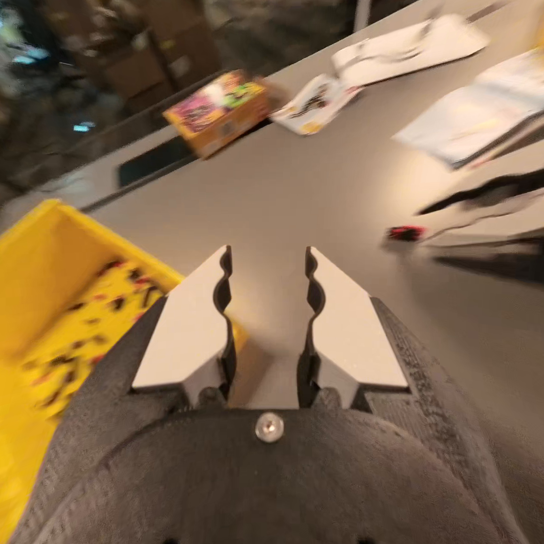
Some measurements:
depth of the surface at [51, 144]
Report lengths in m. 2.45 metres.
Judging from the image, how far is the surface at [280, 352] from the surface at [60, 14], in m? 4.14 metres.
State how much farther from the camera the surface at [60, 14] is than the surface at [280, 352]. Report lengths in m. 2.14 metres.
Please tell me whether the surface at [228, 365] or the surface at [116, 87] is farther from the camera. The surface at [116, 87].
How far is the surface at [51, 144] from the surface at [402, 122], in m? 3.51 metres.
